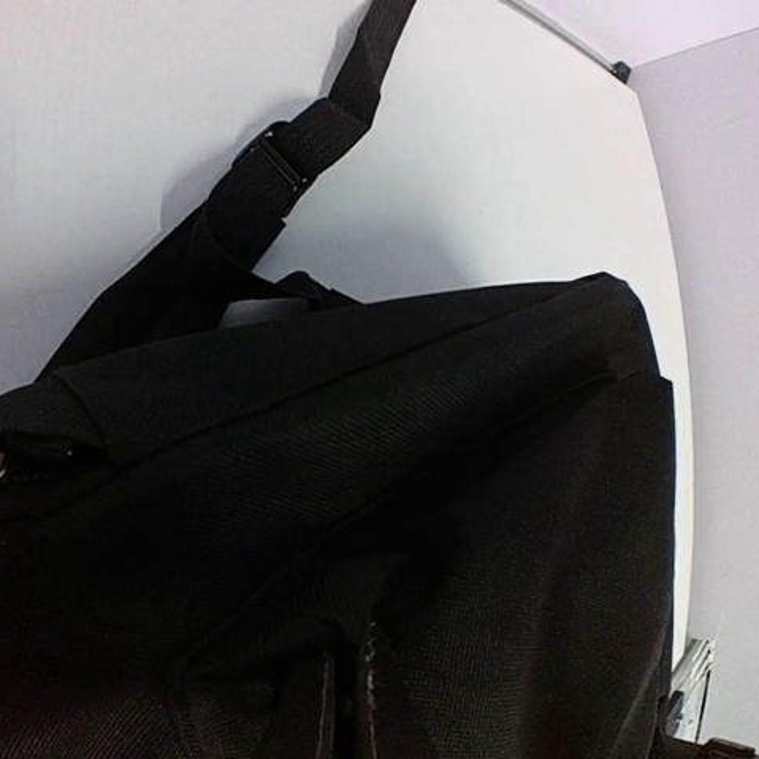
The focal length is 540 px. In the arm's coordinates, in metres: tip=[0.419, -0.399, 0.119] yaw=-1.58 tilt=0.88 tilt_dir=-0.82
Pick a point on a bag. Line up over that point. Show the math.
Bag: at (344, 530)
Spot straight below the gripper: (149, 542)
Offset right in the image ≈ 0.010 m
Offset up in the image ≈ 0.020 m
Image right, in the arm's axes = (cos(yaw), sin(yaw)) = (cos(-1.58), sin(-1.58)) = (-0.009, -1.000)
Image up, in the arm's axes = (-sin(yaw), cos(yaw)) = (1.000, -0.009)
Move = offset right × image right + offset up × image up = 0.010 × (-0.009, -1.000) + 0.020 × (1.000, -0.009) = (0.020, -0.010) m
New position = tip + move = (0.419, -0.399) + (0.020, -0.010) = (0.439, -0.409) m
Length of the move = √(0.020² + (-0.010)²) = 0.022 m
Lined up already (within 0.02 m)? 0.022 ≥ 0.02, so no
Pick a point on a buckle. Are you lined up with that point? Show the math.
Buckle: at (298, 183)
Spot straight below the gripper: (149, 542)
Offset right in the image ≈ 0.053 m
Offset up in the image ≈ 0.143 m
Image right, in the arm's axes = (cos(yaw), sin(yaw)) = (cos(-1.58), sin(-1.58)) = (-0.009, -1.000)
Image up, in the arm's axes = (-sin(yaw), cos(yaw)) = (1.000, -0.009)
Move = offset right × image right + offset up × image up = 0.053 × (-0.009, -1.000) + 0.143 × (1.000, -0.009) = (0.143, -0.054) m
New position = tip + move = (0.419, -0.399) + (0.143, -0.054) = (0.562, -0.453) m
Length of the move = √(0.143² + (-0.054)²) = 0.153 m
Lined up (within 0.02 m)? 0.153 ≥ 0.02, so no
